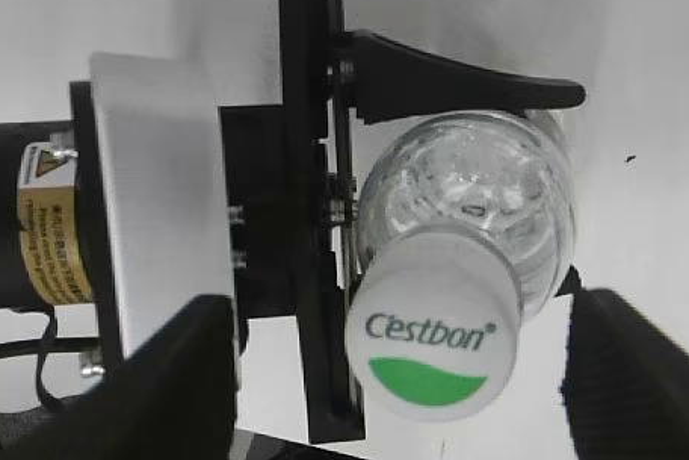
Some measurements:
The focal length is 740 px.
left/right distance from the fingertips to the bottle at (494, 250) The lateral move that lines the hand up with the bottle at (494, 250) is 0.7 inches right.
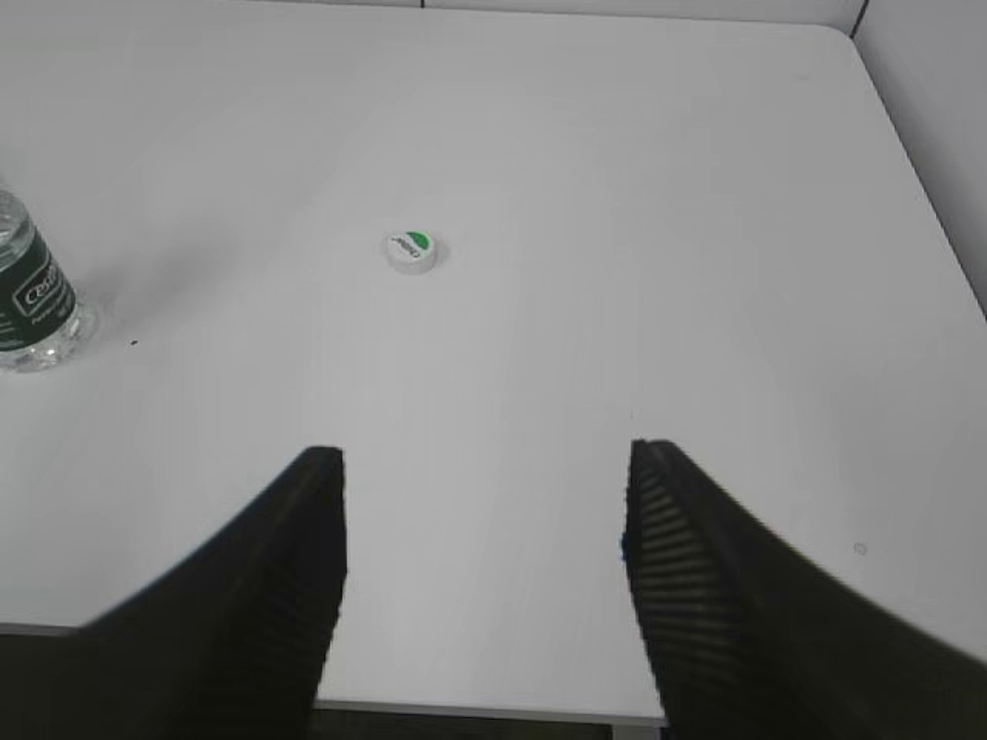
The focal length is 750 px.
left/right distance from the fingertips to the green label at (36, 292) The lateral move that lines the hand up with the green label at (36, 292) is 8.9 inches left.
